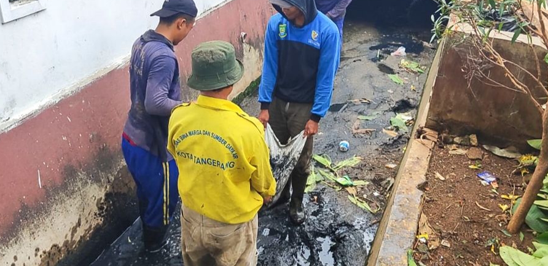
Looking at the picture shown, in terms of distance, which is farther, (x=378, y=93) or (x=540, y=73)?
(x=378, y=93)

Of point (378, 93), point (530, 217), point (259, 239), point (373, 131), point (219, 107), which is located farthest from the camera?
point (378, 93)

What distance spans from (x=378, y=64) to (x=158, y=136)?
5.58 meters

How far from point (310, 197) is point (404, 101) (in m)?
2.78

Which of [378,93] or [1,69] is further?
[378,93]

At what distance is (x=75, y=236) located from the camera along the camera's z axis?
4011 millimetres

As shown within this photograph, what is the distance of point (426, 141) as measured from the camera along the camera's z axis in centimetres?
501

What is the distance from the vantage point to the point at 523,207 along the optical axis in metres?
3.70

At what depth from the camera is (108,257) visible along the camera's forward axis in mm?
4269

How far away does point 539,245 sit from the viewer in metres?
3.46

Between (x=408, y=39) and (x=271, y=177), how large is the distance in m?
7.81

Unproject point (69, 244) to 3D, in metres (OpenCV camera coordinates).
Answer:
(-1.73, 0.94, 3.95)

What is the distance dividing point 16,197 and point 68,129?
2.20 ft

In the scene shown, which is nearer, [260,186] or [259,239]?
[260,186]

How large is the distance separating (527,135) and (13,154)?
4633mm

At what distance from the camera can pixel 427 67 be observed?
27.7 feet

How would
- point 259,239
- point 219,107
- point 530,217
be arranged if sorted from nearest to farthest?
point 219,107 < point 530,217 < point 259,239

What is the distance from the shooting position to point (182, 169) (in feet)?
9.46

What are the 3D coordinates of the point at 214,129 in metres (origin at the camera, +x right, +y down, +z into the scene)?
(-0.33, -0.02, 2.62)

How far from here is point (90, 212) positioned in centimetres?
413

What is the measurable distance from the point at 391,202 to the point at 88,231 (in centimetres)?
270

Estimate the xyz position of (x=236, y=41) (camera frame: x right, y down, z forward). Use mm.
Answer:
(-530, -1279, 6631)

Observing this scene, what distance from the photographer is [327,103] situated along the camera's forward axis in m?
3.99
